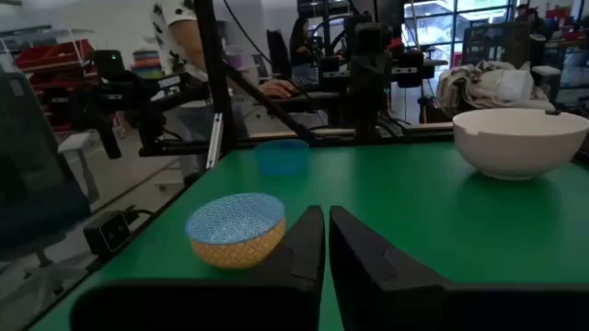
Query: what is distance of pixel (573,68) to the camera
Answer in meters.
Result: 3.19 m or so.
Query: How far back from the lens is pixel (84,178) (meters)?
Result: Roughly 1.33 m from the viewpoint.
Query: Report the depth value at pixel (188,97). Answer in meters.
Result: I'd estimate 0.79 m.
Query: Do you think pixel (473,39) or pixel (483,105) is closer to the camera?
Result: Pixel (483,105), I think.
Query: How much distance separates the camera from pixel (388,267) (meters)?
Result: Roughly 0.06 m from the viewpoint.
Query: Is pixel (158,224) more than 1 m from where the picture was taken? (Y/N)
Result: N.
